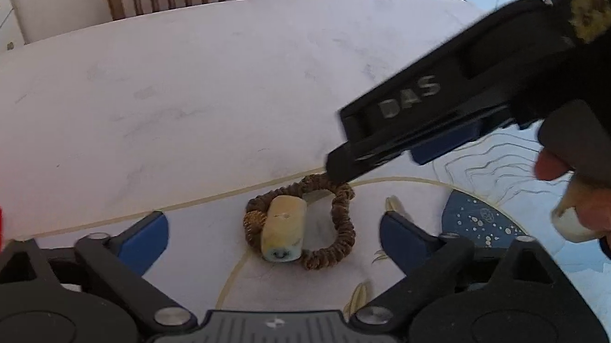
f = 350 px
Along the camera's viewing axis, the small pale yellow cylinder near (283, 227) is 0.182 m out.
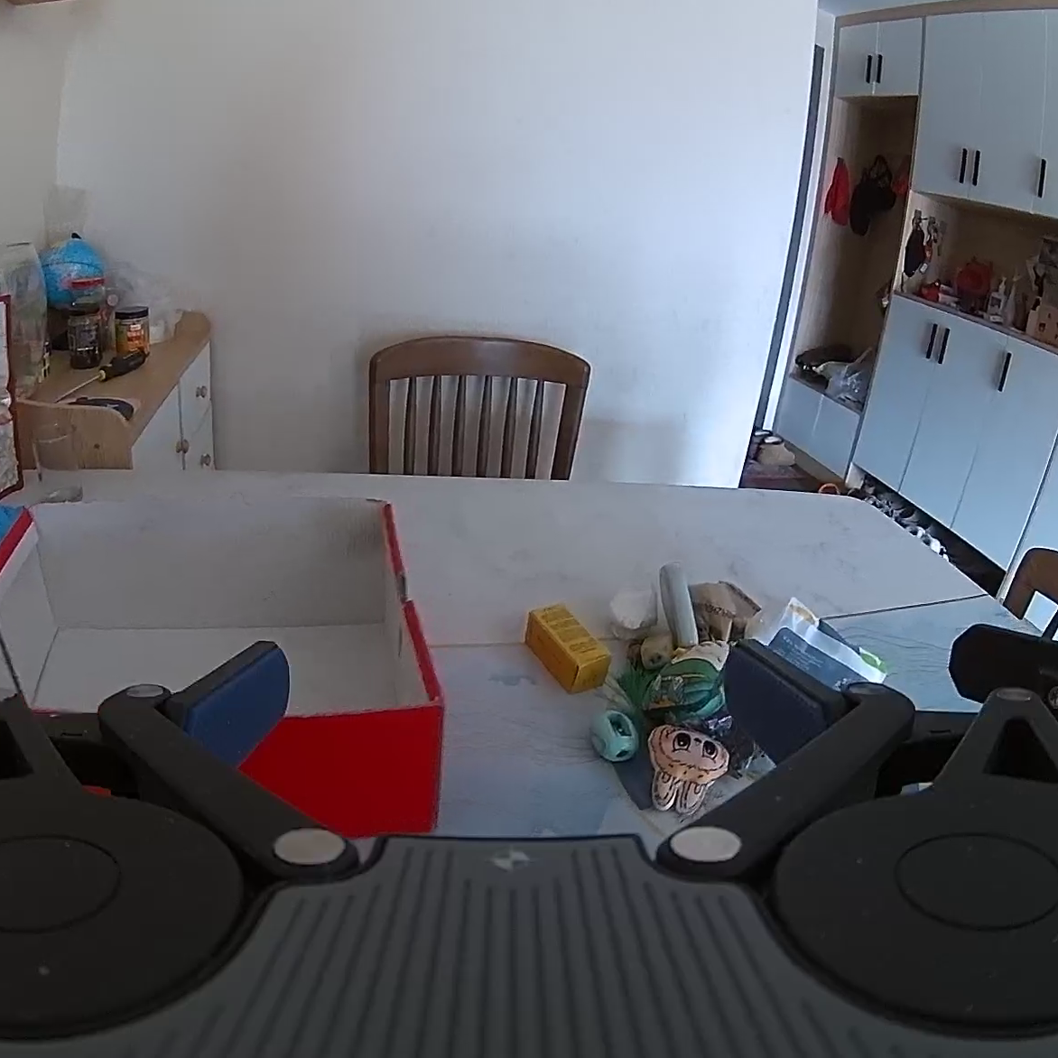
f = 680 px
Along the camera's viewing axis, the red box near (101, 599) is 0.447 m out.
